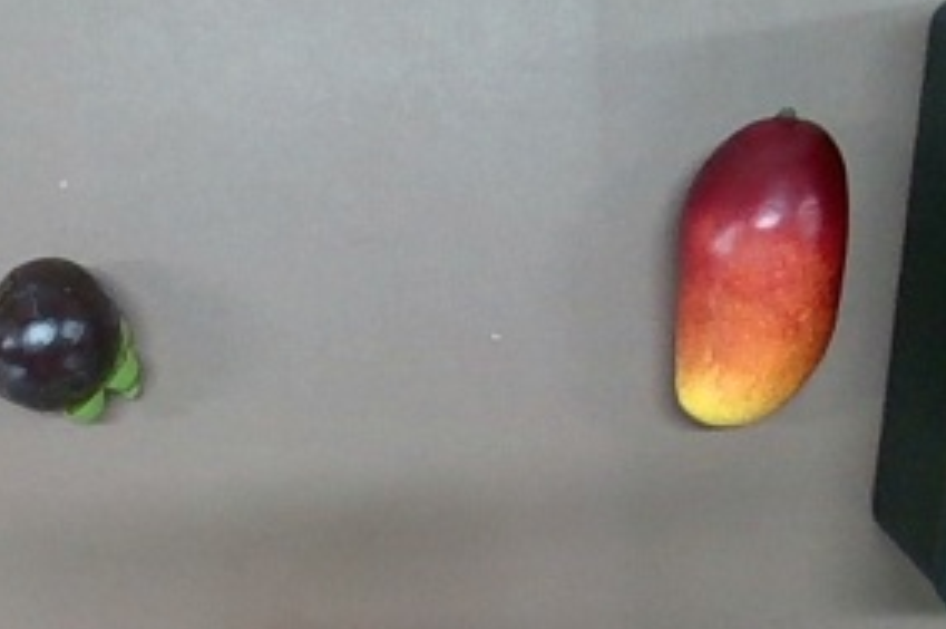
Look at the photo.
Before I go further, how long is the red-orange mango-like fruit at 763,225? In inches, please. I'd guess 4.6 in.
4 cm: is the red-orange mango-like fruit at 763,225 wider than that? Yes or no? yes
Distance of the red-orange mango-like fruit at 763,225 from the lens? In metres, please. I'd say 0.482 m.
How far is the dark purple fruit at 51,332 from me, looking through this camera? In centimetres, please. The camera is 51.0 cm from the dark purple fruit at 51,332.
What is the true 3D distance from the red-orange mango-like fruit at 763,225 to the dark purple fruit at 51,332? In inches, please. I'd say 10.8 in.
